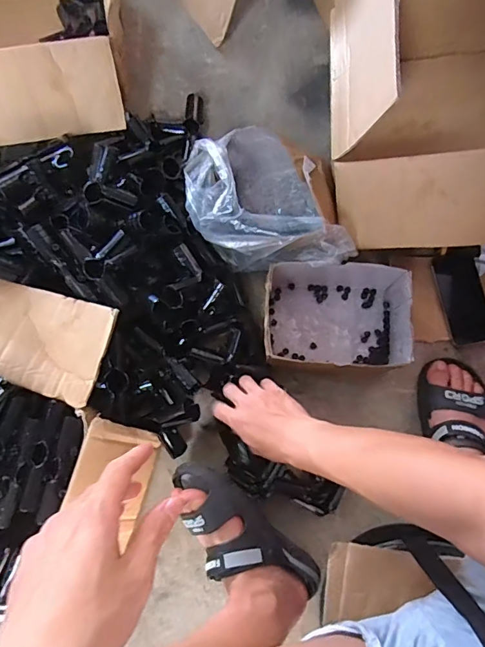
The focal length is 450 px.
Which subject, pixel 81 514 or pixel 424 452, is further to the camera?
pixel 424 452

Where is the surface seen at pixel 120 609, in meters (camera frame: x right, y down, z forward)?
(-0.068, 0.160, 0.251)

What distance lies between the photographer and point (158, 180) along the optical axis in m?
0.661

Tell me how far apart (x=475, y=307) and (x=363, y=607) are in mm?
474

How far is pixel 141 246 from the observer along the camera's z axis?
26.72 inches

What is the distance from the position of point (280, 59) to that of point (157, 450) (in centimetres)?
74.3

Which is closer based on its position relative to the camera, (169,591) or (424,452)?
(424,452)

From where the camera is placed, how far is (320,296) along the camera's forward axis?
0.737 meters

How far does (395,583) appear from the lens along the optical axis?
0.538 m

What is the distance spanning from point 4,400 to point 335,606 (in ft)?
1.538

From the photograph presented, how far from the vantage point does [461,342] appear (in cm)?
73.6

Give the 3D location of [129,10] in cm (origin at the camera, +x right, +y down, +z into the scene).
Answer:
(-22.1, -61.0, 87.1)

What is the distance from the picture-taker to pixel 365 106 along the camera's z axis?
0.579m

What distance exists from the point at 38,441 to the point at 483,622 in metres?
0.504

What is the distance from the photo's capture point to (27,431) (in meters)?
0.547

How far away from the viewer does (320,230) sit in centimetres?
60.8

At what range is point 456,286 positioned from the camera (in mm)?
739

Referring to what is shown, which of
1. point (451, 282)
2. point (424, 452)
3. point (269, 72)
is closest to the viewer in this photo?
point (424, 452)

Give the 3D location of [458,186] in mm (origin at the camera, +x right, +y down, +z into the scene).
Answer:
(311, -197, 641)

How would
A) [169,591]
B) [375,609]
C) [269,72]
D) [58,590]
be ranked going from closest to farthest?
[58,590], [375,609], [169,591], [269,72]

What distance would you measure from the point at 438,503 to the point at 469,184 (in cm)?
48.2

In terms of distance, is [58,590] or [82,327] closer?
[58,590]

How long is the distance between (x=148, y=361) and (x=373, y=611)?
43.4 centimetres
